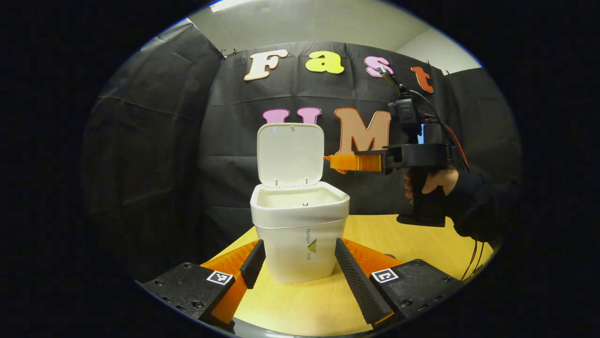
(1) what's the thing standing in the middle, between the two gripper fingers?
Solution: white bin with its lid open
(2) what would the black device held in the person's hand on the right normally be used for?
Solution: gripping and picking up objects
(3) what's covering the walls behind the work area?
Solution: The walls are covered with black fabric-like sheeting with colorful letters on it.
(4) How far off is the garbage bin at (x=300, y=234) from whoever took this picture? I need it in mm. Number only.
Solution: 262
